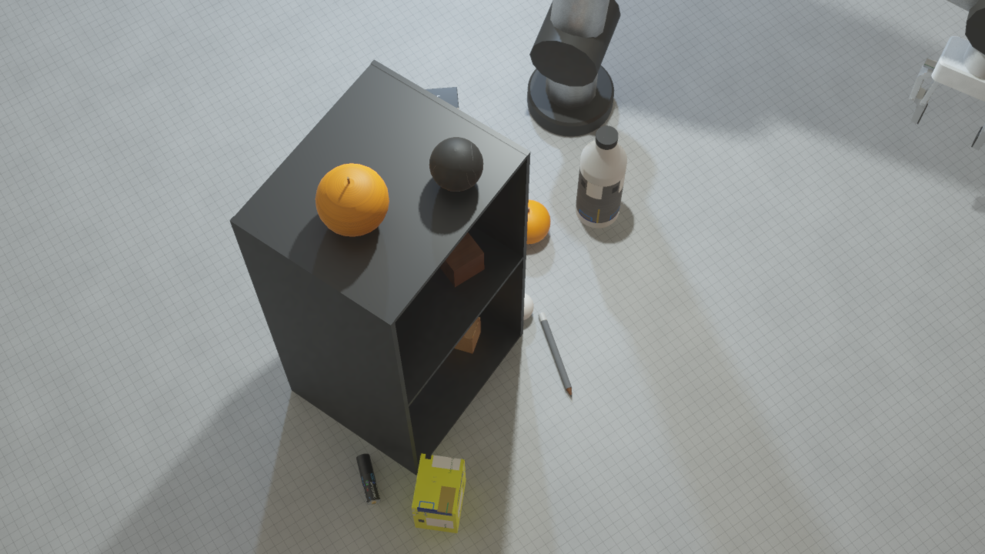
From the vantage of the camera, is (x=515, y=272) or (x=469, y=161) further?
(x=515, y=272)

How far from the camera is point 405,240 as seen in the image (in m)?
1.401

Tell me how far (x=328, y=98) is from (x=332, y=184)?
0.722 meters

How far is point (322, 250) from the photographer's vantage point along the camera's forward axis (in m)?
1.397

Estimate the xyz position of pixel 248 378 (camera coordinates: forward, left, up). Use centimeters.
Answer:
(184.5, 33.3, -13.9)

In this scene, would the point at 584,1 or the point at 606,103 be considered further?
the point at 606,103

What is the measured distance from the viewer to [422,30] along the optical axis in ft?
6.912

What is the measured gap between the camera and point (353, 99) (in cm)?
148.0

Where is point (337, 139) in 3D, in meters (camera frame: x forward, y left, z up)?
(1.457, 0.167, 0.148)

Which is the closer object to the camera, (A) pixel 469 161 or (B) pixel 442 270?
(A) pixel 469 161

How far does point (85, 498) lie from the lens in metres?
1.770

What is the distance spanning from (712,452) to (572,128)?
523mm

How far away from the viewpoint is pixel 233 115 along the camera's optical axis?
2.037 metres

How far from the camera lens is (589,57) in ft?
6.036

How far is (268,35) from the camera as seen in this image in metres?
2.103

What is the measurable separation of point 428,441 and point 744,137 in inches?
26.19

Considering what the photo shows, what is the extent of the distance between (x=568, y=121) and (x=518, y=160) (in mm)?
560
